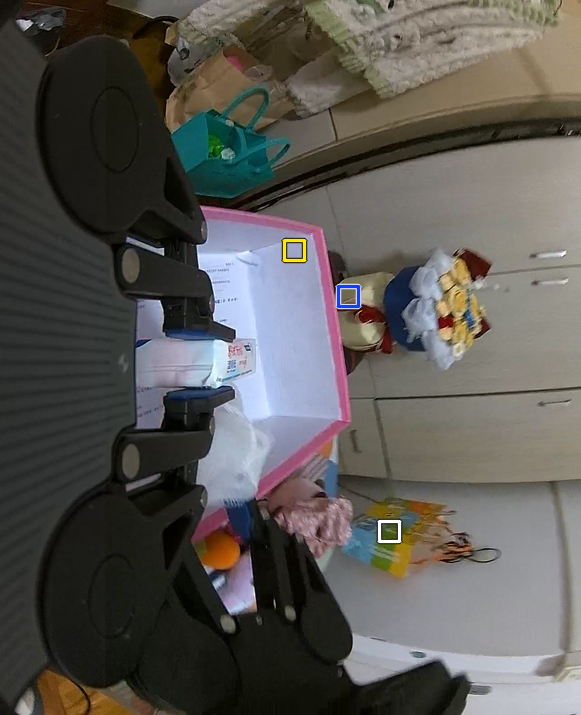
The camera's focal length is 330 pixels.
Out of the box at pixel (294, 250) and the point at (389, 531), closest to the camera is the box at pixel (294, 250).
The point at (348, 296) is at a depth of 79.5 cm.
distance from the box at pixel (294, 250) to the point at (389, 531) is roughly 73.0 cm
